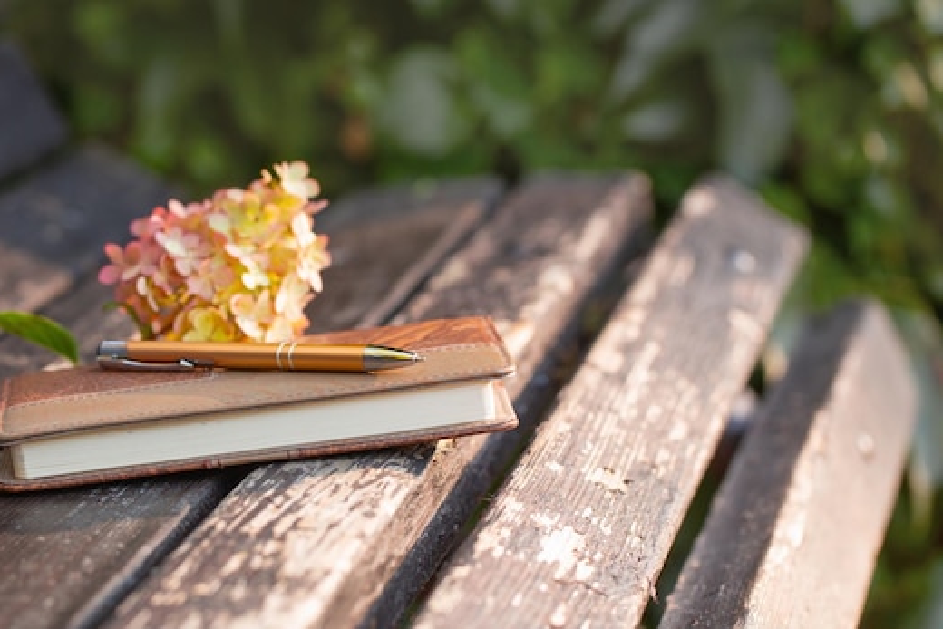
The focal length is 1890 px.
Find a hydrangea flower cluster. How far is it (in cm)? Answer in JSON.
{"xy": [225, 263], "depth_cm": 82.8}
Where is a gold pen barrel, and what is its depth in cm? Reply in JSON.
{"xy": [252, 356], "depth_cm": 80.1}
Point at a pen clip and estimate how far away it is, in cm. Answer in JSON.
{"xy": [145, 365], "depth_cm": 81.7}
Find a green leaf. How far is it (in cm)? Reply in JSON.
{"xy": [35, 330], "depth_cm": 88.5}
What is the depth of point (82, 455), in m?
0.799
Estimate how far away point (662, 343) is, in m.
1.016
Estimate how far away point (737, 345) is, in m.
1.052
